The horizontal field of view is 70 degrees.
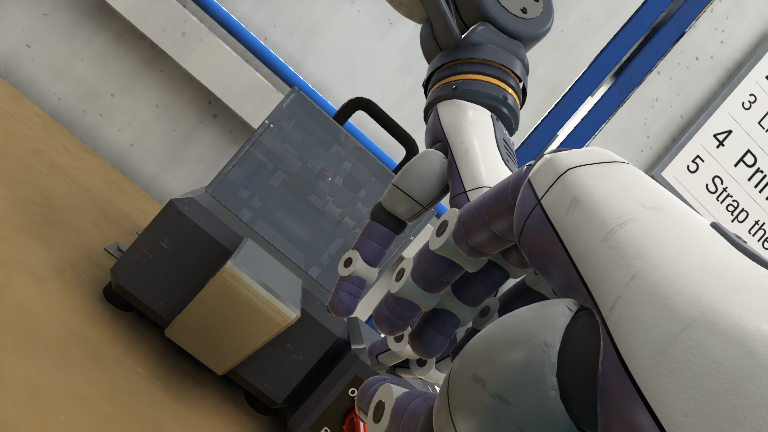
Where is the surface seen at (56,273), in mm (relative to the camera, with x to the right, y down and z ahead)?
(-257, 45, 431)

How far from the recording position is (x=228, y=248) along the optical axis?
1.457ft

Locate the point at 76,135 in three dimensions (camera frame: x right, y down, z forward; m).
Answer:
(-0.448, -0.117, 0.802)

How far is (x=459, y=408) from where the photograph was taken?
4.30 inches

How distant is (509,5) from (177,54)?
556 mm

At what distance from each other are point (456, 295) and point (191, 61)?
2.227 ft

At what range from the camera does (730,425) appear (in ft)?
0.22

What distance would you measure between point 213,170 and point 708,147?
801 millimetres

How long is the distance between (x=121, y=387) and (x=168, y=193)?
0.50 meters

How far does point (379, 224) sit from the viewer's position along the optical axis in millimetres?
312

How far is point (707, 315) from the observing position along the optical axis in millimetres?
76

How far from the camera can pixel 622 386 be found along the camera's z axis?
79 millimetres

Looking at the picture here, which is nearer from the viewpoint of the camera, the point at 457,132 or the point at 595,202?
the point at 595,202

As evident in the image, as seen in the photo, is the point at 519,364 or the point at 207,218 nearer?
the point at 519,364

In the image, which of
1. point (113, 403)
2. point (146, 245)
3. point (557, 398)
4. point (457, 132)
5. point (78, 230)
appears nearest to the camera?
point (557, 398)

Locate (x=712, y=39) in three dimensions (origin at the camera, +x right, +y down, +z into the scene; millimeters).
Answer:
(544, -292, 911)

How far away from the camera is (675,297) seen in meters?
0.08

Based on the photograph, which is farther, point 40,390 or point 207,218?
point 207,218

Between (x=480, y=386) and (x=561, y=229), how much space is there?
36 mm

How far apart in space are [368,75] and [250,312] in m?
0.55

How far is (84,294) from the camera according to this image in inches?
17.14

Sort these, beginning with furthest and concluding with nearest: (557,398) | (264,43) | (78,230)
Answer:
(264,43) > (78,230) > (557,398)

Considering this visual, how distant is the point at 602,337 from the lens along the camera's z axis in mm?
88
